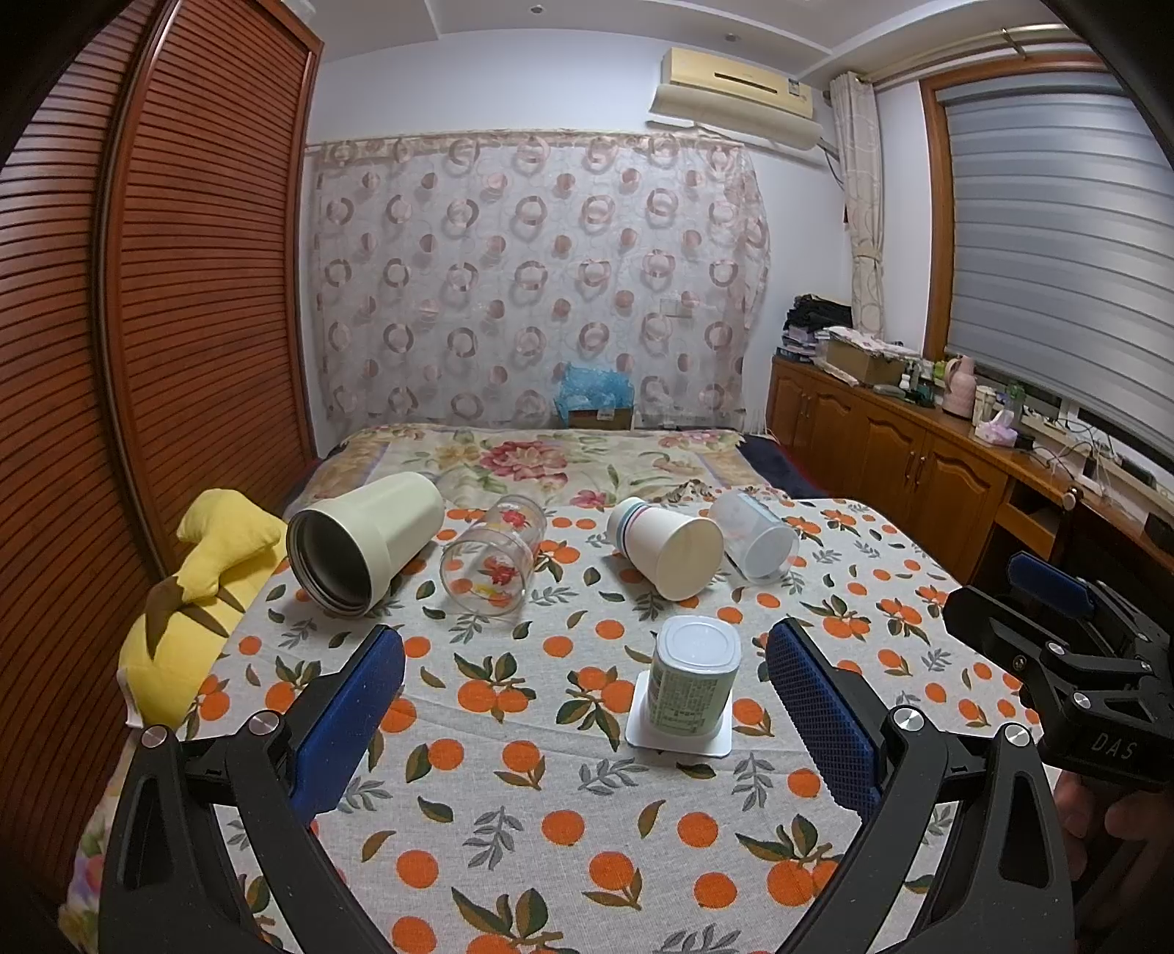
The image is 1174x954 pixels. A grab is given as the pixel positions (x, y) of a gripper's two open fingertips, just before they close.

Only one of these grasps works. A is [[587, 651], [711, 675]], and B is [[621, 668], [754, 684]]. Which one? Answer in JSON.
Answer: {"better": "B", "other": "finger_hits_object"}

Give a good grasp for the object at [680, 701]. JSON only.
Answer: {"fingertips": [[631, 670], [746, 689]]}

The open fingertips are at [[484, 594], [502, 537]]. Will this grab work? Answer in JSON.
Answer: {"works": false, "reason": "finger_hits_object"}

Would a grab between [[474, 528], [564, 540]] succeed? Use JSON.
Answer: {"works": true}

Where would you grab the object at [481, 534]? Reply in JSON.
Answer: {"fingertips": [[464, 550], [546, 554]]}

